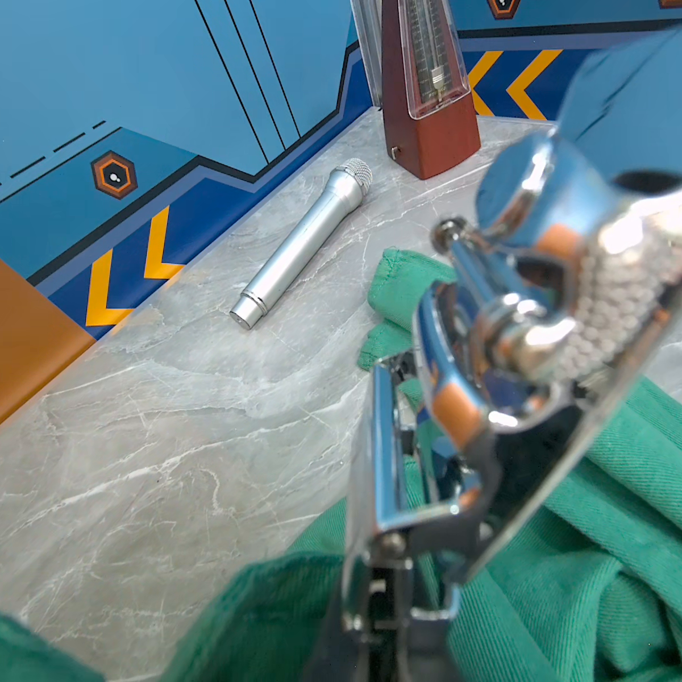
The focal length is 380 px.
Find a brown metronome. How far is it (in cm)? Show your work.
Pixel: (429, 117)
Opposite edges: (381, 91), (467, 81)
Apparent size = √((467 - 381)² + (91 - 81)²) = 87 px
Real size ≈ 10.3 cm
Depth = focal length × real size / apparent size = 380 × 10.3 / 87 = 45.0 cm
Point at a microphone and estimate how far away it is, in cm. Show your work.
Pixel: (350, 178)
Opposite edges: (242, 325), (364, 162)
Apparent size = √((364 - 242)² + (325 - 162)²) = 204 px
Real size ≈ 23.2 cm
Depth = focal length × real size / apparent size = 380 × 23.2 / 204 = 43.2 cm
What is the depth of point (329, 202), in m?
0.437
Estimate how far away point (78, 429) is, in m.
0.363
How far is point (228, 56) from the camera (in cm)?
48.7
